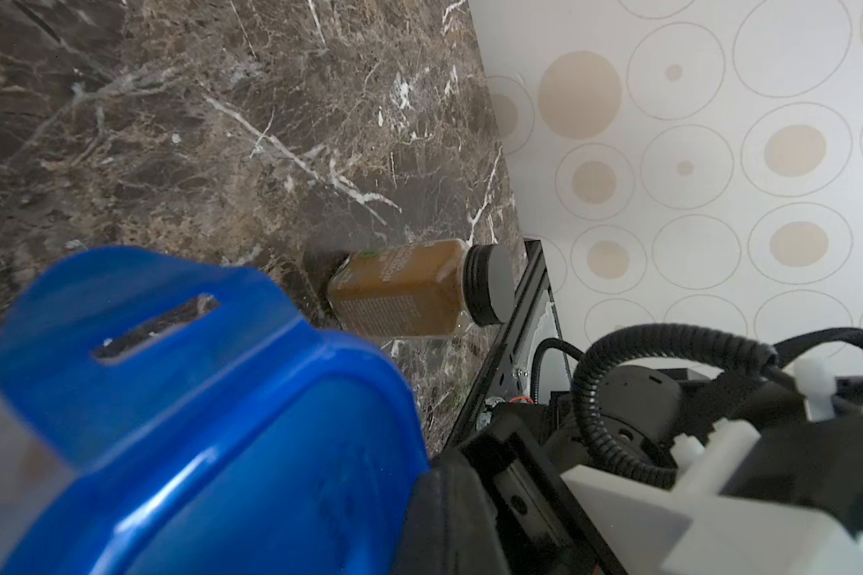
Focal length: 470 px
- TCP to the dark lid along tool axis: 15 cm
- required lateral move for the dark lid: Right
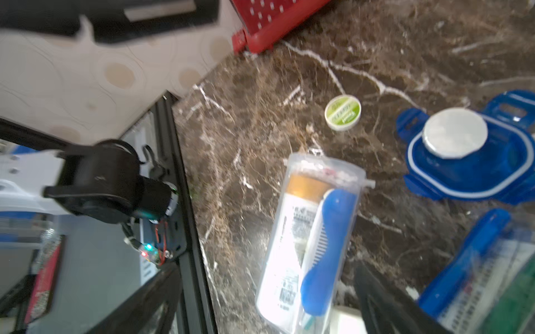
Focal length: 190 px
- TCP to the gold-capped bottle along tool axis: 6 cm
- required lateral move for the gold-capped bottle: Right
